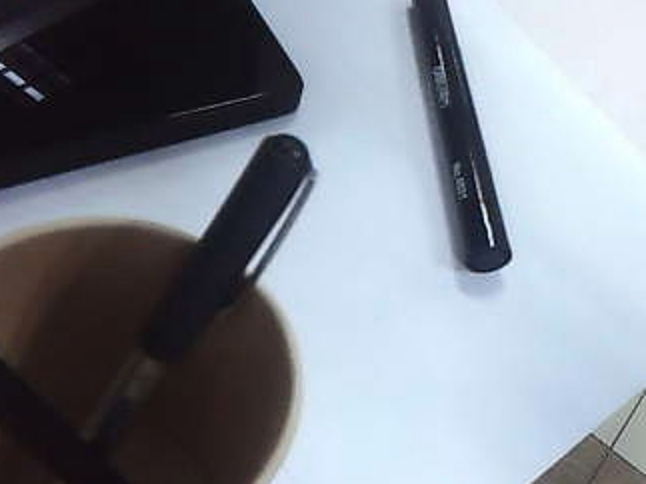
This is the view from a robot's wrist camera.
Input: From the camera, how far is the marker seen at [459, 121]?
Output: 35.2 cm
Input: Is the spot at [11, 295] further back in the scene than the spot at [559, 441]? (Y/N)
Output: N
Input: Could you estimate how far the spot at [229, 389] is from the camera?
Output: 22.4 cm
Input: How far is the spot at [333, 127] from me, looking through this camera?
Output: 35.6 cm
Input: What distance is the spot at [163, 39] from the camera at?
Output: 34.8 cm
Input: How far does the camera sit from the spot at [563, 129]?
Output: 38.0 cm
